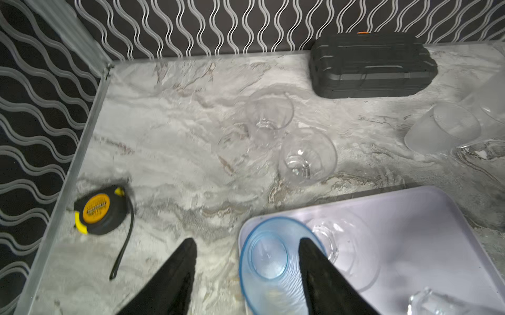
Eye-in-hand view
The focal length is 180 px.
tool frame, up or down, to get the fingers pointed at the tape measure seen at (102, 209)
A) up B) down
B
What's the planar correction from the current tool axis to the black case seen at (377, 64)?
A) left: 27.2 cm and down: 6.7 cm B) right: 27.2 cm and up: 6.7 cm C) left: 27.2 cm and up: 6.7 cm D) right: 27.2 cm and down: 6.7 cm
B
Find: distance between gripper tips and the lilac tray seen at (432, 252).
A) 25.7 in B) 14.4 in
B
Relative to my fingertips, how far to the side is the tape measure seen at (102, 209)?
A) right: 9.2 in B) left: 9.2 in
B
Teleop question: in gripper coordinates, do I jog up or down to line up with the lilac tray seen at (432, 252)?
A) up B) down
B
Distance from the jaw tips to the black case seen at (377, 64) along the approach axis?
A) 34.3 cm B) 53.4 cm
A
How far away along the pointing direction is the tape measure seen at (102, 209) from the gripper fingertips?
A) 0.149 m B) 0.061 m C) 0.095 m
A
